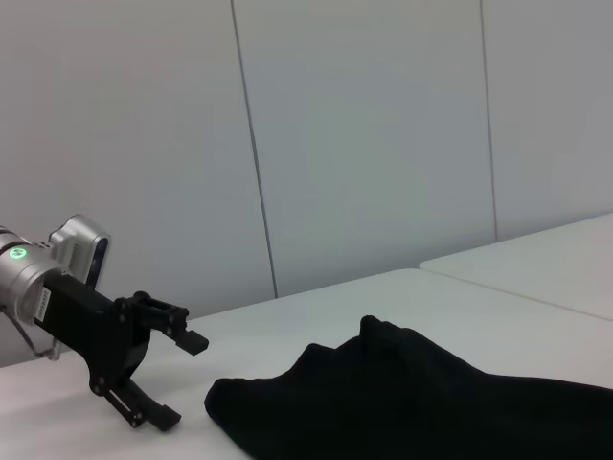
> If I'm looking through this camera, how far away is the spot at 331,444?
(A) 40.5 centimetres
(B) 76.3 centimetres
A
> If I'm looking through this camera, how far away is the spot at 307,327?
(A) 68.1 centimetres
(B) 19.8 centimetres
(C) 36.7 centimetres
A
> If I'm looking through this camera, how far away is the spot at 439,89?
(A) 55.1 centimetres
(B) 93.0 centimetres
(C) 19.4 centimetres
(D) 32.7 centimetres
B
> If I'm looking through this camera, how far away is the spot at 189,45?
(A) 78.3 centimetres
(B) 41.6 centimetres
A
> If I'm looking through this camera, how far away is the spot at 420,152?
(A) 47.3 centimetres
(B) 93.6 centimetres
B
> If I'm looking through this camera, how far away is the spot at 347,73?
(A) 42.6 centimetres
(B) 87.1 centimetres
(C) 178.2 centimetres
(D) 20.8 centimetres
B
